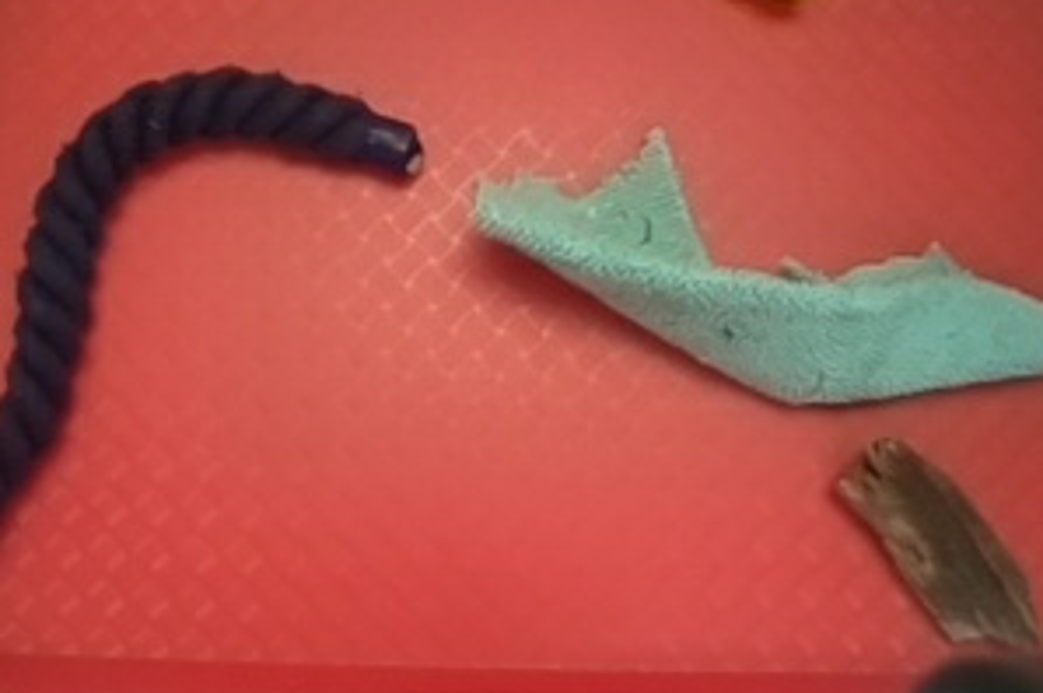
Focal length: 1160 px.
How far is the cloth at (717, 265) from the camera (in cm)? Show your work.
Actual size ≈ 13.4 cm
Endpoints: (513, 179), (996, 384)
Size in the image = √((996 − 513)² + (384 − 179)²) = 525 px
Depth = focal length × actual size ÷ size in the image = 1160 × 13.4 ÷ 525 = 29.6 cm
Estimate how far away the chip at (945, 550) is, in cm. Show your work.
Actual size ≈ 2.6 cm
Endpoints: (904, 582), (985, 521)
Size in the image = √((985 − 904)² + (582 − 521)²) = 101 px
Depth = focal length × actual size ÷ size in the image = 1160 × 2.6 ÷ 101 = 29.9 cm
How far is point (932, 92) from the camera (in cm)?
30.4
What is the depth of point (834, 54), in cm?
30.5
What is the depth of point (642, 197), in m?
0.297
